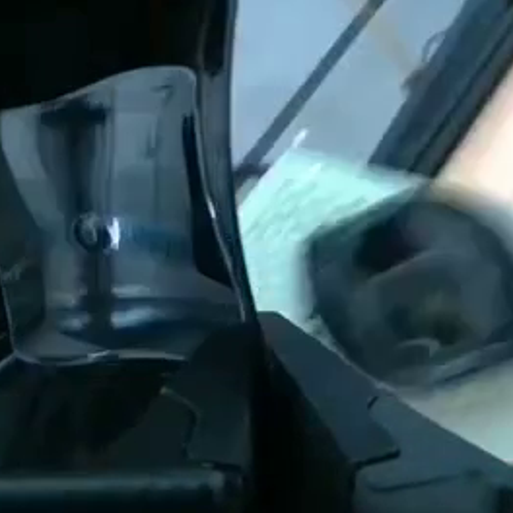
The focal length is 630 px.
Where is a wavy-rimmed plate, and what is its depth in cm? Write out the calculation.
Pixel: (424, 286)
Edges: (326, 324), (512, 256)
Size in pixels = √((512 - 326)² + (324 - 256)²) = 198 px
True size ≈ 7.5 cm
Depth = focal length · true size / size in pixels = 630 · 7.5 / 198 = 23.9 cm
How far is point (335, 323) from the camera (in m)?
0.256
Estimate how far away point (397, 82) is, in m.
1.869
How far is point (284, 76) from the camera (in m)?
2.195
